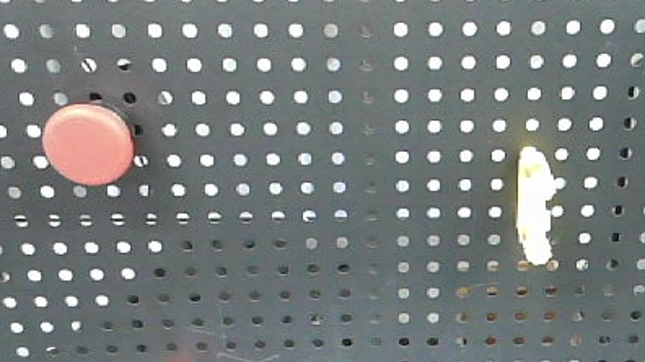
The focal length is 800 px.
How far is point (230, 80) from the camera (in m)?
0.372
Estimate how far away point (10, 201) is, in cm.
39.8
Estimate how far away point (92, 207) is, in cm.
40.2
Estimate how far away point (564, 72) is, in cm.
37.8
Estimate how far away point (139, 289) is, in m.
0.423
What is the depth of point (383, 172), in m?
0.398
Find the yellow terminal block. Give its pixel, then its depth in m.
(533, 219), 0.367 m
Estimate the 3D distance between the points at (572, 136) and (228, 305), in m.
0.200
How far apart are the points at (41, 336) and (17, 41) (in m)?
0.162
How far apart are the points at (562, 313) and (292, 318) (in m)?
0.146
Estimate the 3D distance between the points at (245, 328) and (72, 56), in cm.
16.3
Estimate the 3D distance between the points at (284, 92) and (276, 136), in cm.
2.3
